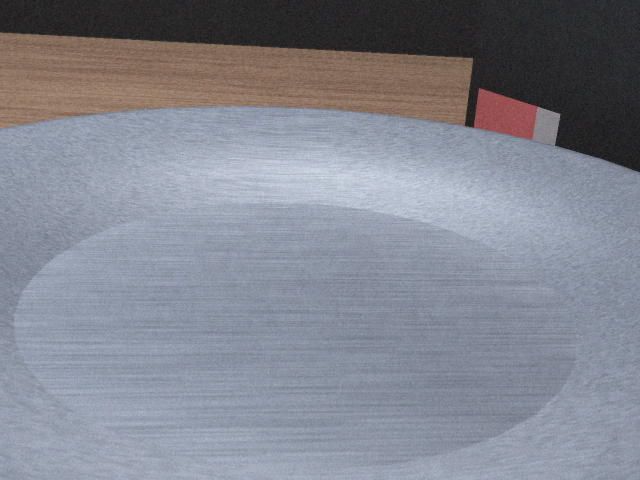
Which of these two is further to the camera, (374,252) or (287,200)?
(287,200)

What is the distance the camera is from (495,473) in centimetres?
13.6

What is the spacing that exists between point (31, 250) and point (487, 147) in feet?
0.509

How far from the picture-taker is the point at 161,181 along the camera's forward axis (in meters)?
0.264

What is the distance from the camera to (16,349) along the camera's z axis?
0.172m

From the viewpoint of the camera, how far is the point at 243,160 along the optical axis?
0.921ft

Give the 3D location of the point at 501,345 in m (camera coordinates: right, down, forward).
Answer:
(0.042, 0.024, 0.185)

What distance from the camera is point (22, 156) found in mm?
248

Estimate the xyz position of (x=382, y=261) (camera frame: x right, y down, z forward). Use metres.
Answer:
(0.018, 0.006, 0.226)

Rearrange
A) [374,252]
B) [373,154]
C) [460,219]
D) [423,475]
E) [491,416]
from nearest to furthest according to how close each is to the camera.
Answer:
1. [423,475]
2. [491,416]
3. [374,252]
4. [460,219]
5. [373,154]

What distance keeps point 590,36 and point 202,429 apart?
22.0cm

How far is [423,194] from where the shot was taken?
0.880 feet

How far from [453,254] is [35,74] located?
30.9 cm

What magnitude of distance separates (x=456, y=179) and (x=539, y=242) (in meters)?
0.045

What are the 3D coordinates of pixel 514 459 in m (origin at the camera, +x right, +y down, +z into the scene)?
(0.034, 0.039, 0.141)

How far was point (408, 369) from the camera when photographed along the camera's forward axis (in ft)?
0.569

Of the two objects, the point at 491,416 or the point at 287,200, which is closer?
the point at 491,416

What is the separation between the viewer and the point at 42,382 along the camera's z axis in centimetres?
16.1

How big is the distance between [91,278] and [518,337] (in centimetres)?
10.8

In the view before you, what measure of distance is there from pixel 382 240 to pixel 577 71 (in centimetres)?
12.0

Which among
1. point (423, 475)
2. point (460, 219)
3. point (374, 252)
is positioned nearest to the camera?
point (423, 475)

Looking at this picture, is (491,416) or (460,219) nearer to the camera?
(491,416)

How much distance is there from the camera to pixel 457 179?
27.2cm
